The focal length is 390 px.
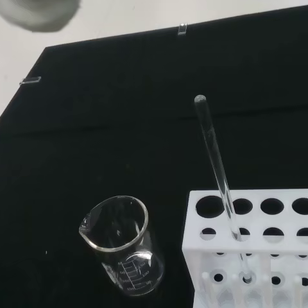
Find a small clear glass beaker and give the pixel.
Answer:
(124, 244)

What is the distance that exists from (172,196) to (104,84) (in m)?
0.339

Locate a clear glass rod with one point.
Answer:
(219, 180)

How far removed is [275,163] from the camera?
0.526 m

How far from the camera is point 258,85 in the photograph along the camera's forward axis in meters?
0.657

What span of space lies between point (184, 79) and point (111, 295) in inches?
16.60

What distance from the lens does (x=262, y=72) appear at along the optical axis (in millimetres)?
681

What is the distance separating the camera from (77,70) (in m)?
0.839

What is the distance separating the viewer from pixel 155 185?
0.546m

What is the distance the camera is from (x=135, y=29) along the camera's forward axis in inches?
94.49

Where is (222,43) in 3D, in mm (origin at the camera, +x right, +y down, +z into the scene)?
(136, -221, 783)

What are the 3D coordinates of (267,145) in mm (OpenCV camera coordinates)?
(159, -11, 551)

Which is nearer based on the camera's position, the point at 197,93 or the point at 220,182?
the point at 220,182

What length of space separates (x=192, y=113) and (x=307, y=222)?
0.325 m

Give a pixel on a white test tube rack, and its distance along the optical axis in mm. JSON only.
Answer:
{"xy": [277, 246], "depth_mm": 341}

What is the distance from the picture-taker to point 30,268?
0.492m

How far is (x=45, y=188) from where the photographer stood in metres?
0.592

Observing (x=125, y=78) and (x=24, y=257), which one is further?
(x=125, y=78)

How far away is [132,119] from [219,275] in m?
0.327
